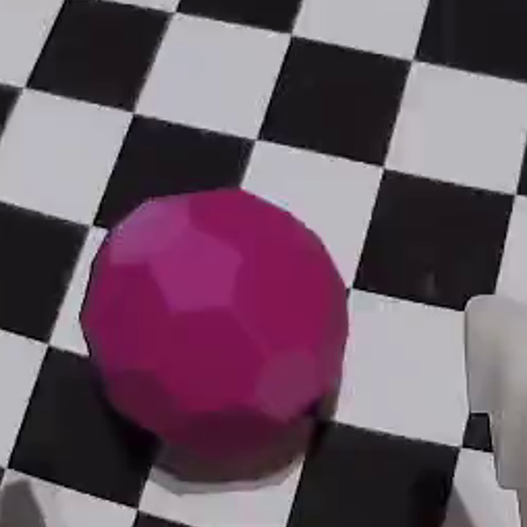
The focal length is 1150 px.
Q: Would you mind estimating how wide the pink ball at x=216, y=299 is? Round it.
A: 3 cm
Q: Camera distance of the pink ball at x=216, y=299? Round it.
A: 13 cm
